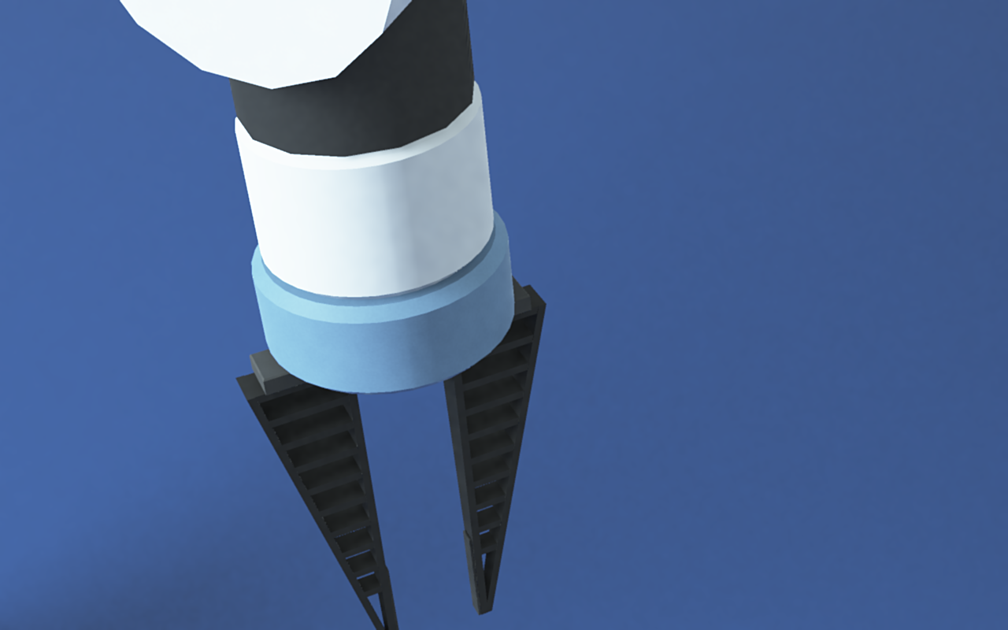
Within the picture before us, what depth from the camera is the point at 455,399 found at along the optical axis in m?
0.485

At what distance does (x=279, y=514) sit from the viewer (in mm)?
956

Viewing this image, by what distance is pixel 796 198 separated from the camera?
49.20 inches

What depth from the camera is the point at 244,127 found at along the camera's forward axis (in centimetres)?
41.2

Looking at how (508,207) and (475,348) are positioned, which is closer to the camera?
(475,348)

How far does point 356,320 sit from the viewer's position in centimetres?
42.0

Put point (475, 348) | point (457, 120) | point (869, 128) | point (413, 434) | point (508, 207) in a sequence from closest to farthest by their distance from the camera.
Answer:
point (457, 120)
point (475, 348)
point (413, 434)
point (508, 207)
point (869, 128)

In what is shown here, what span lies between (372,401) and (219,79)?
415 mm

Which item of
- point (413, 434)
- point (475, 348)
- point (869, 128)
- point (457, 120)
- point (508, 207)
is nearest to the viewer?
point (457, 120)

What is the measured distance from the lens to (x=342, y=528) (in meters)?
0.494

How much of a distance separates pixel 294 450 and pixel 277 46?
0.513 ft

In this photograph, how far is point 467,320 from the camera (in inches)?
16.98

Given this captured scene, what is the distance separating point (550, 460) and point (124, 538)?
274 millimetres

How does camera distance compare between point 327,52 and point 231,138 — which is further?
point 231,138

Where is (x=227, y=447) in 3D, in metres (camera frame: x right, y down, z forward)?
(-0.179, 0.086, 0.995)

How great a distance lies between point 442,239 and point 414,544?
554mm

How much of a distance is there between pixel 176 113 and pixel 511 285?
88.2 centimetres

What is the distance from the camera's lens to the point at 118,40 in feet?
4.447

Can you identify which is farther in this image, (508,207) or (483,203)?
(508,207)

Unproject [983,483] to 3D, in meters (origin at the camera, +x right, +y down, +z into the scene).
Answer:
(0.318, 0.112, 1.020)

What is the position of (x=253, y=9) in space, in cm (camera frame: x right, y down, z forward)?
(-5.9, -7.2, 36.1)

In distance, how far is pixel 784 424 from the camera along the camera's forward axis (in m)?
1.049

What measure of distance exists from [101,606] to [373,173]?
1.879 ft
